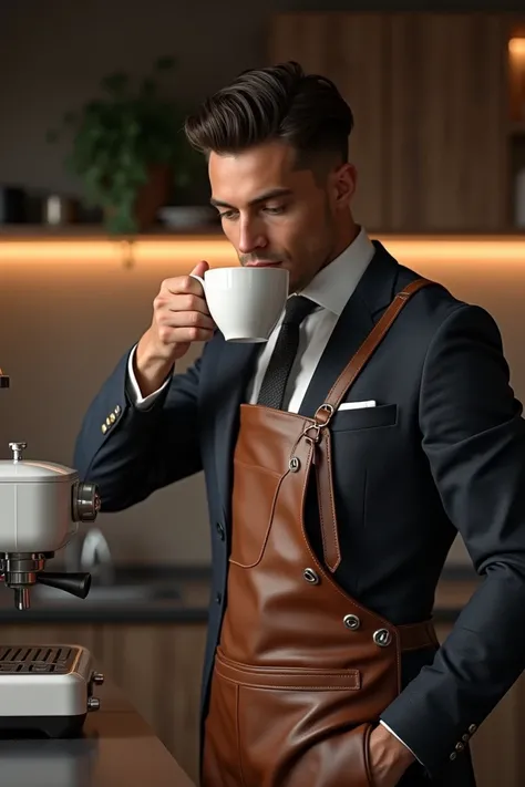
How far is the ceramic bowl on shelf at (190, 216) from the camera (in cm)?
362.7
